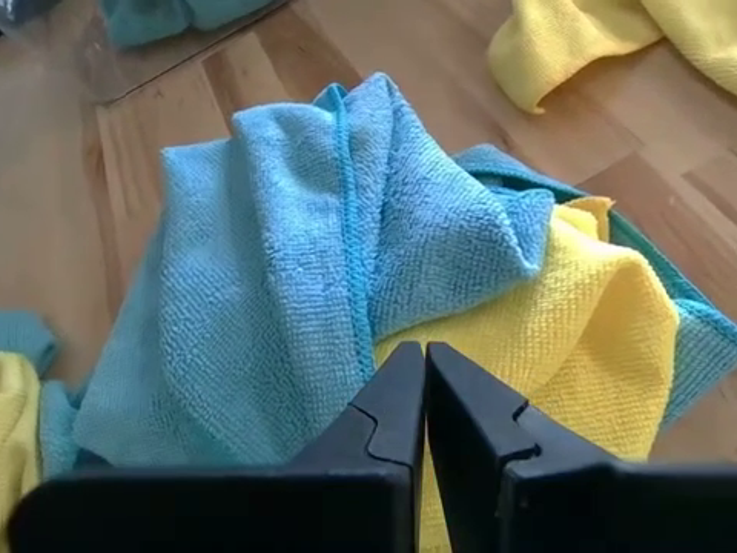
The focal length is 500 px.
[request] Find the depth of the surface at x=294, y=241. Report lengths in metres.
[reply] Roughly 0.164 m.
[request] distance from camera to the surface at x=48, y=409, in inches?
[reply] Roughly 8.6 in.
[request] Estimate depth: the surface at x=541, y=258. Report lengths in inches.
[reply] Roughly 5.8 in.
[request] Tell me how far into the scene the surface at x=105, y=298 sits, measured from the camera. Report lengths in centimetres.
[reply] Roughly 27.9 cm.
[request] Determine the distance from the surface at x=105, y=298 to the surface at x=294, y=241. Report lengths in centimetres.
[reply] Roughly 16.9 cm.
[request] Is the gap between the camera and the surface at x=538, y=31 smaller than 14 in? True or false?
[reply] True.
